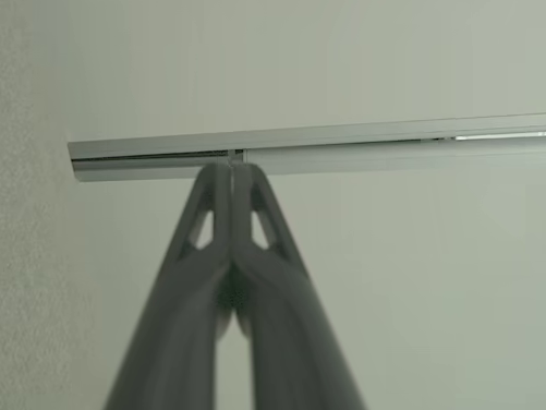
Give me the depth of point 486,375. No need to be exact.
96 centimetres.
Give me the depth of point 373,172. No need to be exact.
77 centimetres.
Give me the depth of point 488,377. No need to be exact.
96 centimetres.
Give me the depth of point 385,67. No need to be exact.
68 centimetres.
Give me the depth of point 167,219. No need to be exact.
79 centimetres.
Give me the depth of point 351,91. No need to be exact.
70 centimetres.
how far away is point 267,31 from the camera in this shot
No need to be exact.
65 centimetres.
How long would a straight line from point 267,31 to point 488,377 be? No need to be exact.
70 centimetres.
